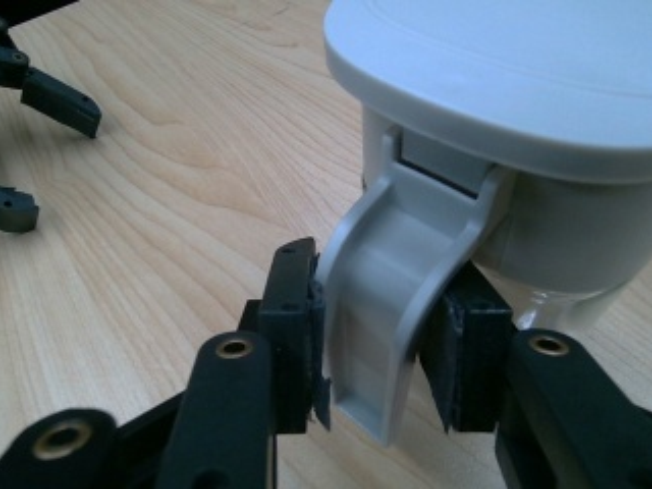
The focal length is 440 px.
depth to the grey handle seen at <398, 296>: 8 cm
camera-to-surface at <331, 274> distance: 8 cm
nearest to cam (the surface at <300, 174>|the surface at <347, 269>): The surface at <347, 269>
camera-to-surface at <141, 60> distance: 31 cm
